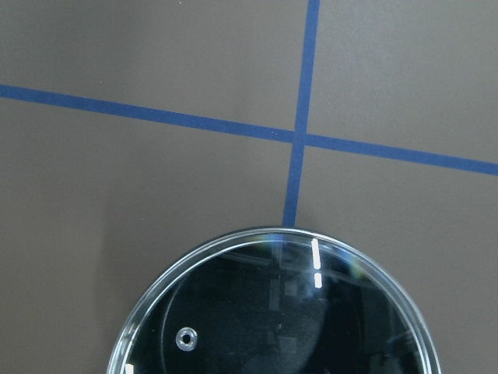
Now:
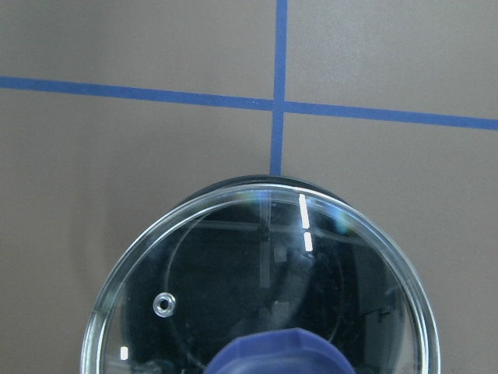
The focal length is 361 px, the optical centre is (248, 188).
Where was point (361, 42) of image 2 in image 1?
[394, 75]
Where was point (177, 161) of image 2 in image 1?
[184, 191]
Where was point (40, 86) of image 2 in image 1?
[43, 98]
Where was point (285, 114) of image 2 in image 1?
[305, 147]
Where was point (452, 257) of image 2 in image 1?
[477, 318]
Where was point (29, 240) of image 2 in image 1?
[17, 266]
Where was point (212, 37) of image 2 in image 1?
[233, 59]
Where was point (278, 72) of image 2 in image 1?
[301, 101]
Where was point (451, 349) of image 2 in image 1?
out of view
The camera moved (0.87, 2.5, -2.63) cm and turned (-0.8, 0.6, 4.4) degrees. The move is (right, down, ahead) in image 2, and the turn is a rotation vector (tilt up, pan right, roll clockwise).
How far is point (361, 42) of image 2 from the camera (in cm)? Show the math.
In image 1: (394, 75)
Lens distortion: small
With the camera's turn undone = (394, 75) rotated by (0.8, -0.6, -4.4) degrees = (381, 59)
Disparity in x = 381 - 361 = 20 px
Pixels from centre = 381 - 248 = 133 px
Depth = (focal length * move right - pixels from centre * move ahead) / disparity = (361 * 0.87 - 133 * (-2.63)) / 20 = (314.07 - (-349.79)) / 20 = 663.86 / 20 = 33.2 cm
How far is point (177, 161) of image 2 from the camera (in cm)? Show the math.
In image 1: (184, 191)
Lens distortion: small
With the camera's turn undone = (184, 191) rotated by (0.8, -0.6, -4.4) degrees = (180, 191)
Disparity in y = 191 - 161 = 30 px
Pixels from centre = 191 - 188 = 3 px
Depth = (focal length * move down - pixels from centre * move ahead) / disparity = (361 * 2.5 - 3 * (-2.63)) / 30 = (902.5 - (-7.89)) / 30 = 910.39 / 30 = 30.3 cm
